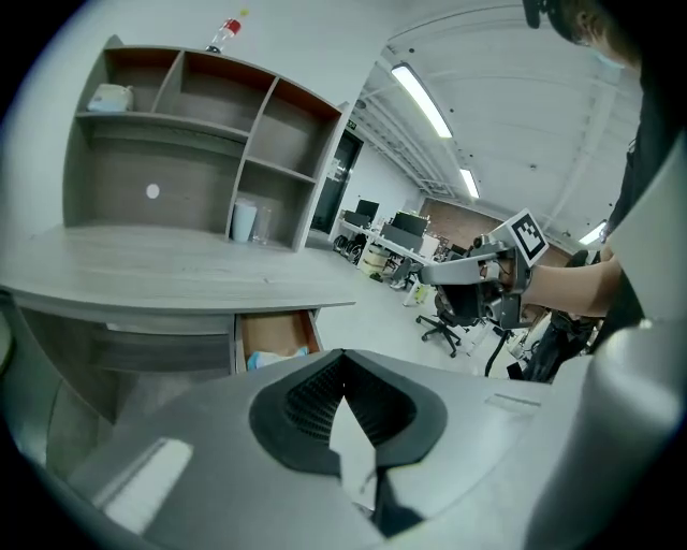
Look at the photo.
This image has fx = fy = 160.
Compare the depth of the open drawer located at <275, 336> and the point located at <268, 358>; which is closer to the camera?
point located at <268, 358>
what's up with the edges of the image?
dark and curved, like a fisheye lens
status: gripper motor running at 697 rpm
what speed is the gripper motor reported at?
697 rpm
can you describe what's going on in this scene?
it's an office-like room seen from a gripper, with a desk and built-in shelves on the left. a person in dark clothes is on the right, near a handheld device with a black and white marker on it. more desks, monitors and an office chair are in the background.
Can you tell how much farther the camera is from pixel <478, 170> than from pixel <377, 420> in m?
2.35
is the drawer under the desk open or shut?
it's open
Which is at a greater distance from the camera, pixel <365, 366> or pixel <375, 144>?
pixel <375, 144>
